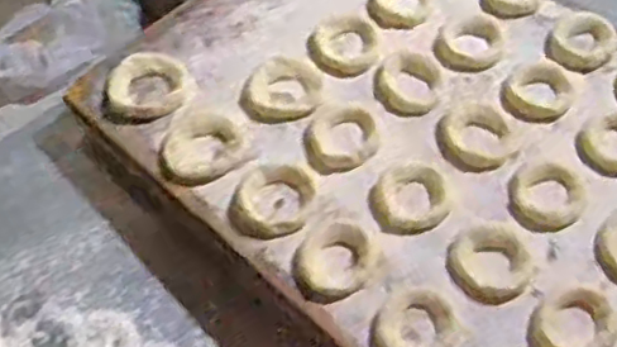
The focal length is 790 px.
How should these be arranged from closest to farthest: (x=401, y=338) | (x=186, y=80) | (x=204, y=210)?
(x=401, y=338) < (x=204, y=210) < (x=186, y=80)

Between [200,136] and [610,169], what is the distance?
361 mm

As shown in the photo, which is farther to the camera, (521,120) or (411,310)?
(521,120)

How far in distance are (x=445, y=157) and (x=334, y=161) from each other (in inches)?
3.81

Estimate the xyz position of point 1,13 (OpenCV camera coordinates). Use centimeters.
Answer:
(-74.9, -39.4, 203.4)

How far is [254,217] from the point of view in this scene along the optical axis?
2.136 feet

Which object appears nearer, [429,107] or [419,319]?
[419,319]

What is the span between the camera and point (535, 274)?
0.62m

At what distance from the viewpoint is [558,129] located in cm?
68.6

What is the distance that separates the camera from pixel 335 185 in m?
0.67

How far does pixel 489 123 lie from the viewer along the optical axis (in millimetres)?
695

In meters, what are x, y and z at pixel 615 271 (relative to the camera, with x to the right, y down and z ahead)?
(0.247, 0.079, 0.615)

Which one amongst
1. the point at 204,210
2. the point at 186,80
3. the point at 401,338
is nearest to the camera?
the point at 401,338

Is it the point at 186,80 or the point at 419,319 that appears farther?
the point at 186,80

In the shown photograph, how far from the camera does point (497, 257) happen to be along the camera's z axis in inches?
24.71

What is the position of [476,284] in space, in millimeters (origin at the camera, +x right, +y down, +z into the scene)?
(133, 88, 615)

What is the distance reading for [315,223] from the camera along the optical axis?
0.65m

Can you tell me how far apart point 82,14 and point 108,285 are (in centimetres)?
138.7

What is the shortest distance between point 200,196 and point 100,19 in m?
1.43

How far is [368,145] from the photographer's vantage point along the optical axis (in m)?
0.69

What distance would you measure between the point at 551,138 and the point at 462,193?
0.10m

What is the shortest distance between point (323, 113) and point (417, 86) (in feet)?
0.30

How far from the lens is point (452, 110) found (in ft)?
2.32
